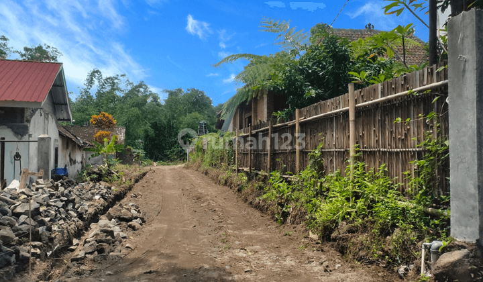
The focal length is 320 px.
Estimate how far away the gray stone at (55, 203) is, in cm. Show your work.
Opposite edges: (47, 202), (64, 205)
Physical span ≈ 37.9 cm
Span in the image = √((64 - 47)² + (205 - 202)²) = 17 px
Depth = focal length · physical span / span in the image = 320 · 37.9 / 17 = 713.4 cm
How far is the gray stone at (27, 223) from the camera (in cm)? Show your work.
Opposite edges: (19, 224), (38, 226)
Physical span ≈ 34.2 cm
Span in the image = √((38 - 19)² + (226 - 224)²) = 19 px
Depth = focal length · physical span / span in the image = 320 · 34.2 / 19 = 576.0 cm
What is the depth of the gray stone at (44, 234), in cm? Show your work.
Opposite edges: (42, 226), (46, 242)
Physical span ≈ 28.3 cm
Span in the image = √((46 - 42)² + (242 - 226)²) = 16 px
Depth = focal length · physical span / span in the image = 320 · 28.3 / 16 = 566.0 cm
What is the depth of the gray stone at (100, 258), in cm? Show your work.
Opposite edges: (92, 259), (108, 256)
Physical span ≈ 24.2 cm
Span in the image = √((108 - 92)² + (259 - 256)²) = 16 px
Depth = focal length · physical span / span in the image = 320 · 24.2 / 16 = 484.0 cm
